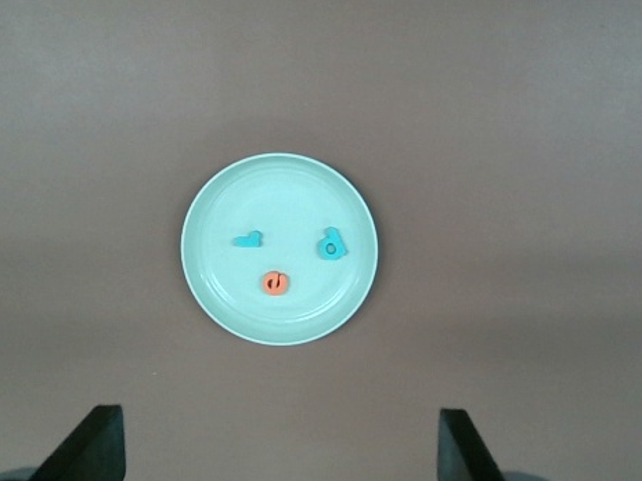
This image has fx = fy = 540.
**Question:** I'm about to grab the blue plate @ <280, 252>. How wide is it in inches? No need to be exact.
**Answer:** 8 in

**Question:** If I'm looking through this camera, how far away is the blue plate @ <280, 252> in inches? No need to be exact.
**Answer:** 22 in

